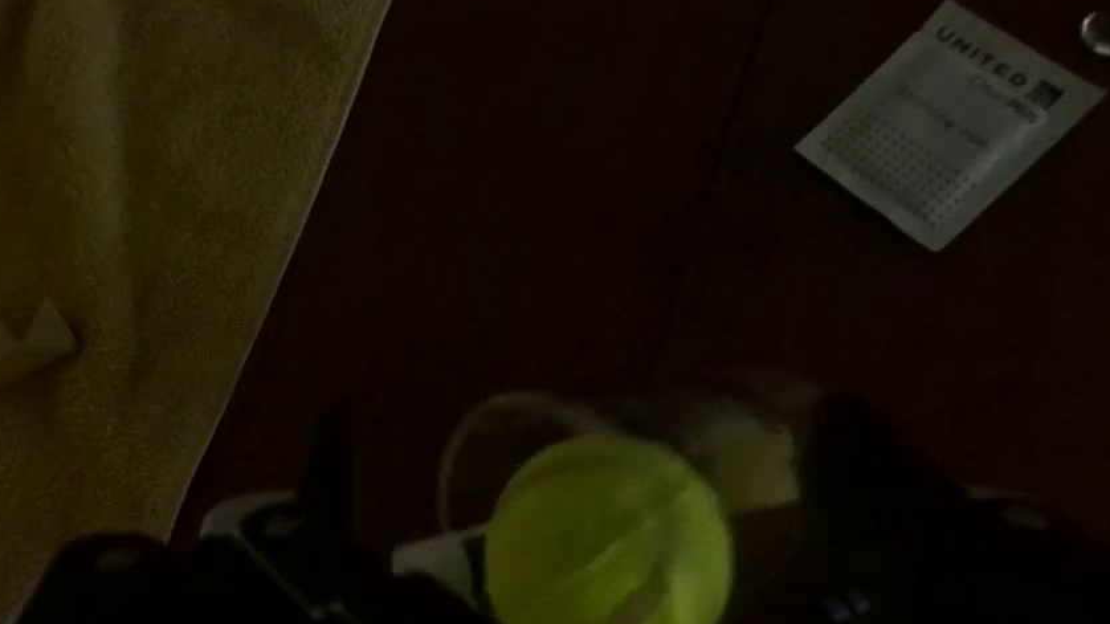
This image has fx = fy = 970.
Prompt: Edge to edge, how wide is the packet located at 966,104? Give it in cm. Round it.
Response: I'd put it at 8 cm.

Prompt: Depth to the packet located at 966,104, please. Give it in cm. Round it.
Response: It's 35 cm away.

